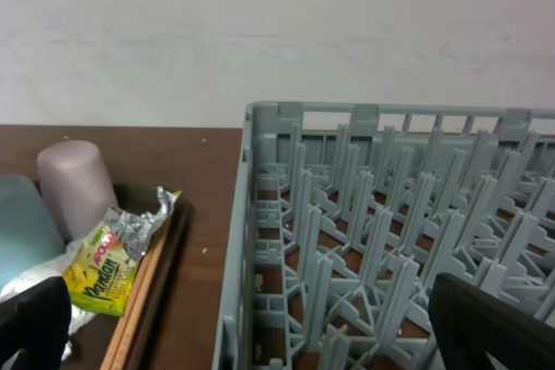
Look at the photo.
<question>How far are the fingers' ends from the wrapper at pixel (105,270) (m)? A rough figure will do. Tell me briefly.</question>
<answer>From the fingertips, the distance to the wrapper at pixel (105,270) comes to 0.24m.</answer>
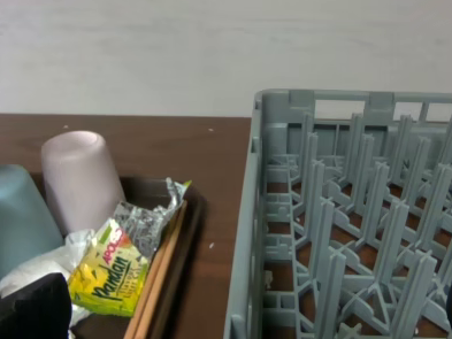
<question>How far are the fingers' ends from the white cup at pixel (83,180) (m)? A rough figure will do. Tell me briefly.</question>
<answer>From the fingertips, the distance to the white cup at pixel (83,180) comes to 0.29m.</answer>
